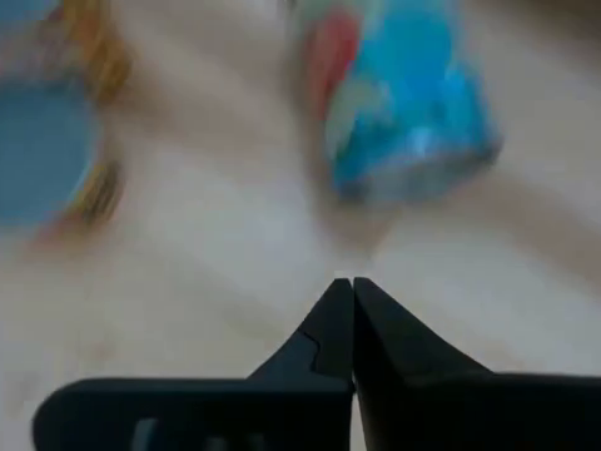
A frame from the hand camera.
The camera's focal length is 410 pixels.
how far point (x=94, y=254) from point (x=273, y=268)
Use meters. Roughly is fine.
0.08 m
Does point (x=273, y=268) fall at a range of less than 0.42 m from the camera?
yes
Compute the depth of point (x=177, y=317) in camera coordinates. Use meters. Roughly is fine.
0.18 m
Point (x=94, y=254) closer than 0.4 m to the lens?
yes
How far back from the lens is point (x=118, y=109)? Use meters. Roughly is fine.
0.20 m
